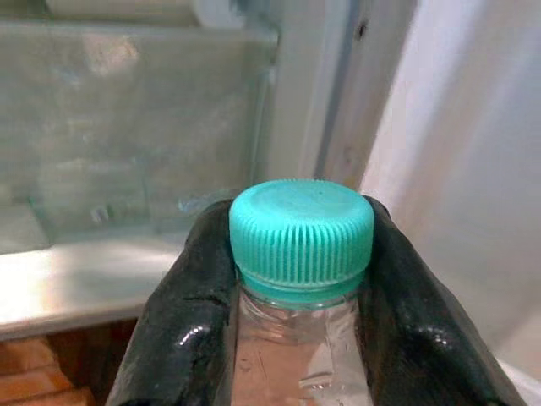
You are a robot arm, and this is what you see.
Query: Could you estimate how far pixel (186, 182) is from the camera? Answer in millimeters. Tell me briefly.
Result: From where the picture was taken, pixel (186, 182) is about 333 millimeters away.
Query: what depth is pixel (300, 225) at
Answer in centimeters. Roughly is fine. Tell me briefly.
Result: The z-distance from the camera to pixel (300, 225) is 6 centimeters.
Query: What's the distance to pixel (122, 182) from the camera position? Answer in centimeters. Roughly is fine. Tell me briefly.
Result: Pixel (122, 182) lies at roughly 31 centimeters from the camera.
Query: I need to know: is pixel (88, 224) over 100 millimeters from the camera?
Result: Yes.
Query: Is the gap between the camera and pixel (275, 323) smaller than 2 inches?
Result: No.
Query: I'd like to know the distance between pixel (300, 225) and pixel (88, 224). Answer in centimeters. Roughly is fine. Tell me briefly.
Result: Between pixel (300, 225) and pixel (88, 224), the distance is 32 centimeters.
